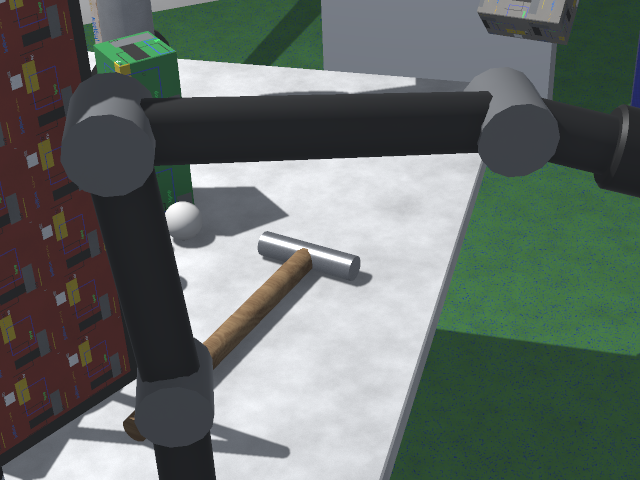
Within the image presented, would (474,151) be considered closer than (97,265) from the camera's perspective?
Yes

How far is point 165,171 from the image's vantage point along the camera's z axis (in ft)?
3.992

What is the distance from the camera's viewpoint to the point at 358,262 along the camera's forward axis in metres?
1.140

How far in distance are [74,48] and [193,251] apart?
51.7 centimetres

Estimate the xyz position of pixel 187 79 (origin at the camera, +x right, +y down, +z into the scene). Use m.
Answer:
(-0.190, -0.230, 1.578)

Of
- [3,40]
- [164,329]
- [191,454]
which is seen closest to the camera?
[3,40]

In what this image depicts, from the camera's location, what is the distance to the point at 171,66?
1.161m

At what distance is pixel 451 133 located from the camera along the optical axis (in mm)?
709

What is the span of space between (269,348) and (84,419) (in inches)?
7.32

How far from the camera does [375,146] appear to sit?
697 mm

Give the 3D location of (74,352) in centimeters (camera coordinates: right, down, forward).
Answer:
(-17.7, 8.1, 79.1)

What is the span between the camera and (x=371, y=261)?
1168 mm

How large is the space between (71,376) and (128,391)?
212 mm

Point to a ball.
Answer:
[183,220]

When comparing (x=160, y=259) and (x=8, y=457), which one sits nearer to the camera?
(x=160, y=259)

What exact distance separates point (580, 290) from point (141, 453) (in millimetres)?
1390

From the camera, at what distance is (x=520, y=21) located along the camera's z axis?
122.5 centimetres

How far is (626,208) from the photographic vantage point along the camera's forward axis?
2404 millimetres
